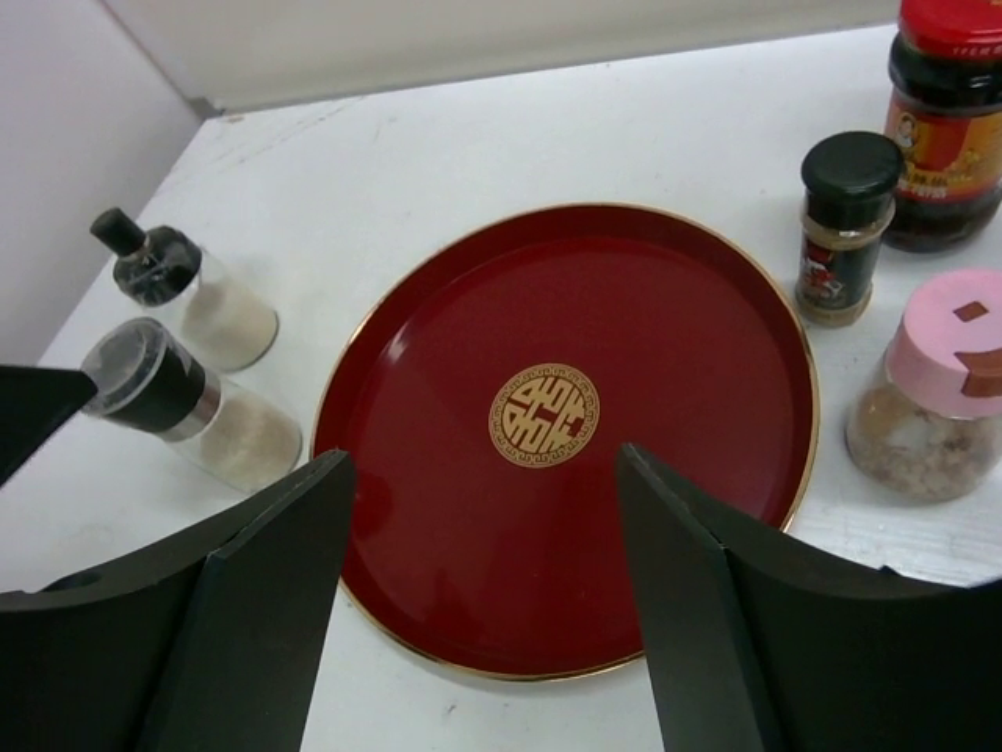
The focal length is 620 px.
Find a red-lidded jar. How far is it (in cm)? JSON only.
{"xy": [944, 118], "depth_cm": 27.8}
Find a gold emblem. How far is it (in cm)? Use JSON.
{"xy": [544, 414], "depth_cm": 37.7}
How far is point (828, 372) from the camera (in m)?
0.33
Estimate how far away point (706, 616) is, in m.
0.08
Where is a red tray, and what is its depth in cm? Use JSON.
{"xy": [572, 332], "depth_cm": 40.1}
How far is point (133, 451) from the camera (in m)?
0.50
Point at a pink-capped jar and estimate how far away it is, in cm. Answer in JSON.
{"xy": [924, 430], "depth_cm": 24.9}
